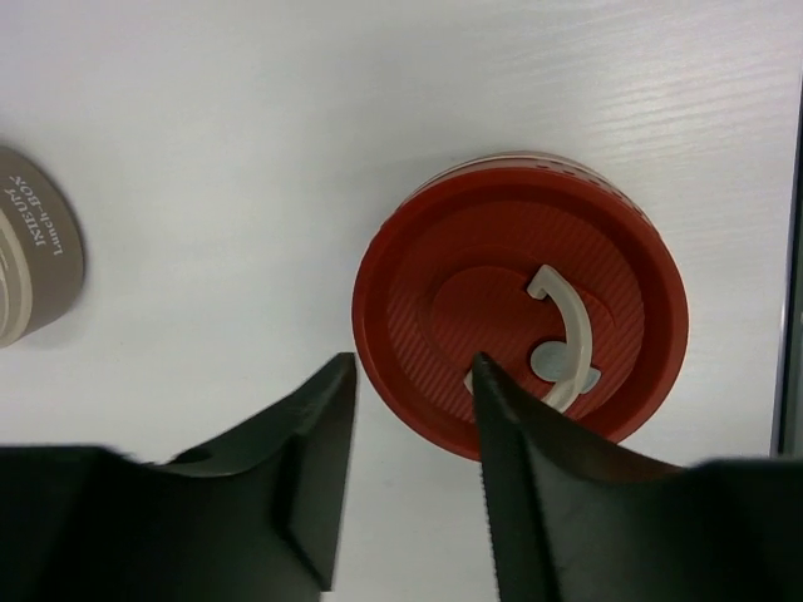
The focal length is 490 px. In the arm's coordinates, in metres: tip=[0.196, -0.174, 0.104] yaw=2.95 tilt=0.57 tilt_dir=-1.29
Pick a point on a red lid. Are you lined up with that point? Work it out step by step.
Red lid: at (447, 270)
Going straight down, the gripper lands at: (436, 323)
Offset right in the image ≈ 0.002 m
Offset up in the image ≈ 0.020 m
Image right, in the arm's axes = (cos(yaw), sin(yaw)) = (cos(2.95), sin(2.95)) = (-0.982, 0.190)
Image up, in the arm's axes = (-sin(yaw), cos(yaw)) = (-0.190, -0.982)
Move = offset right × image right + offset up × image up = 0.002 × (-0.982, 0.190) + 0.020 × (-0.190, -0.982) = (-0.006, -0.019) m
Goal = tip + move = (0.196, -0.174) + (-0.006, -0.019) = (0.190, -0.193) m
Length of the move = √((-0.006)² + (-0.019)²) = 0.01992 m
Lined up (within 0.02 m)? 0.01992 < 0.02, so yes
